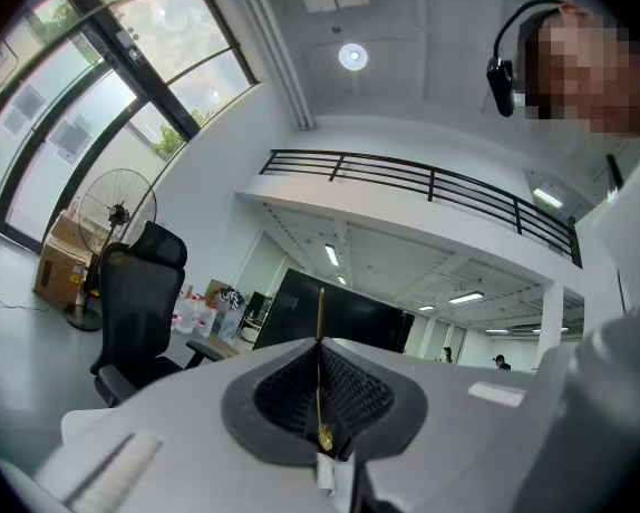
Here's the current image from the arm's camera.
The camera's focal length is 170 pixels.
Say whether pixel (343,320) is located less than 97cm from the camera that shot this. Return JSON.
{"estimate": true}

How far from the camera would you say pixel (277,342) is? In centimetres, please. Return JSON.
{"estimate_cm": 41.4}

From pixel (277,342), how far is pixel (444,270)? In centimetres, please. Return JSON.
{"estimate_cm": 317.7}

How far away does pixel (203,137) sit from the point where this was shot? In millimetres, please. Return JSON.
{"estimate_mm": 1895}

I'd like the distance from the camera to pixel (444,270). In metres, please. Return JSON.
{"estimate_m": 2.592}

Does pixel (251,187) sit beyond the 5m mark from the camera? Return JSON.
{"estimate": false}

